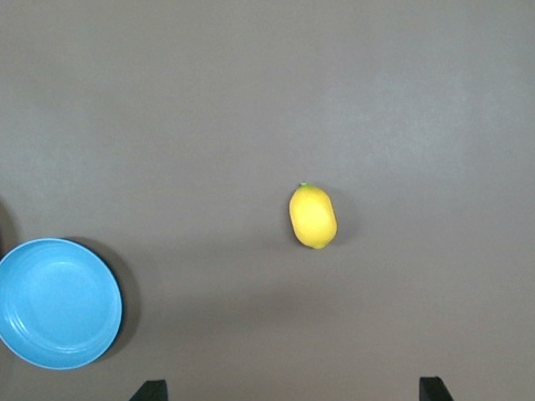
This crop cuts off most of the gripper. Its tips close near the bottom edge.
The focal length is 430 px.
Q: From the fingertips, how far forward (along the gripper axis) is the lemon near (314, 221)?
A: 40.2 centimeters
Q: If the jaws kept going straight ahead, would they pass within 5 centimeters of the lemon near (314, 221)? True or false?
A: True
